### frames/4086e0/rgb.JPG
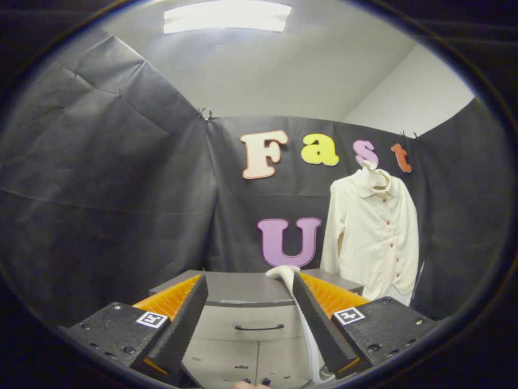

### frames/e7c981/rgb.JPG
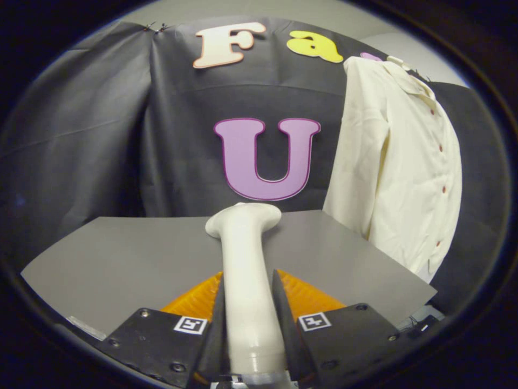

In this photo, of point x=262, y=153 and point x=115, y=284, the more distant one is point x=262, y=153.
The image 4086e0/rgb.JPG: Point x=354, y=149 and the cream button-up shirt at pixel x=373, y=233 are 29 inches apart.
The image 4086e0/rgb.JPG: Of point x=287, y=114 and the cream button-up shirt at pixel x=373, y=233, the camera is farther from point x=287, y=114.
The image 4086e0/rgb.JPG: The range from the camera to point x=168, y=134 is 25 inches.
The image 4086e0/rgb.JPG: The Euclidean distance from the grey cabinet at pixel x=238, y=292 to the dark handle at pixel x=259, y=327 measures 5 inches.
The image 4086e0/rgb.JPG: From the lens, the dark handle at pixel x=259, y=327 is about 10 inches away.
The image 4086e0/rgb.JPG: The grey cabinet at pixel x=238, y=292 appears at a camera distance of 15 inches.
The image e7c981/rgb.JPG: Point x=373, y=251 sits 8 inches from the camera.
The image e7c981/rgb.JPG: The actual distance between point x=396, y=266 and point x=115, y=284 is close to 13 inches.
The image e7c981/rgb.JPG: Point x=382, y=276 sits 5 inches from the camera.
